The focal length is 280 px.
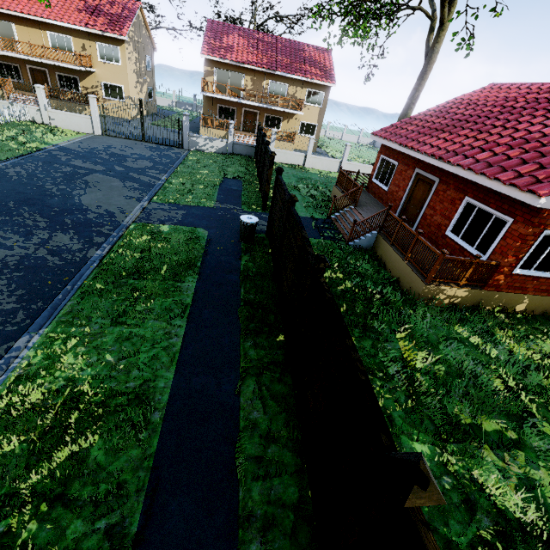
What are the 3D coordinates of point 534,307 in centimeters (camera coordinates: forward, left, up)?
(913, -860, -107)

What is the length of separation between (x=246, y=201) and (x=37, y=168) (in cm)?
990

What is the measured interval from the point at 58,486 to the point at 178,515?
164 centimetres

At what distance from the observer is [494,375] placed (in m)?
6.08

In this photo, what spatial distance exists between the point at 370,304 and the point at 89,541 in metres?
7.19

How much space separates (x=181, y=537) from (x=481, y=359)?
7321 millimetres

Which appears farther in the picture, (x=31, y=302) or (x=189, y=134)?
(x=189, y=134)

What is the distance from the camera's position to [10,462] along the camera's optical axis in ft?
12.4

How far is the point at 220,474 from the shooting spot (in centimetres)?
403

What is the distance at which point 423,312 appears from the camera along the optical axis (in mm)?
8250

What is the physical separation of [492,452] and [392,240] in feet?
22.3

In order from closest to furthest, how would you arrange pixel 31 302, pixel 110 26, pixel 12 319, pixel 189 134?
pixel 12 319 → pixel 31 302 → pixel 189 134 → pixel 110 26

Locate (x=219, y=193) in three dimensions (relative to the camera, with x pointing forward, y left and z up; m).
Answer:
(14.10, 2.84, 4.16)

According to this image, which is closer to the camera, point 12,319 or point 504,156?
point 12,319

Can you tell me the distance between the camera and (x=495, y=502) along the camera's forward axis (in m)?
4.13

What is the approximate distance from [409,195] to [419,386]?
370 inches

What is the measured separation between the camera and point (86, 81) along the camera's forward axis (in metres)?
26.7

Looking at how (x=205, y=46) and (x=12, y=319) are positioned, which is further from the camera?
(x=205, y=46)

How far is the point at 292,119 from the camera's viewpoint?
30.2 m

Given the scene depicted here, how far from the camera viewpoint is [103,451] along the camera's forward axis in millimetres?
4020

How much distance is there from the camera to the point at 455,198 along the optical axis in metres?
9.86

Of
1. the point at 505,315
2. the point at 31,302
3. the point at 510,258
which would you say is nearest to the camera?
the point at 31,302

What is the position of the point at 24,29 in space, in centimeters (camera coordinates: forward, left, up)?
(2433, 2216, 2171)
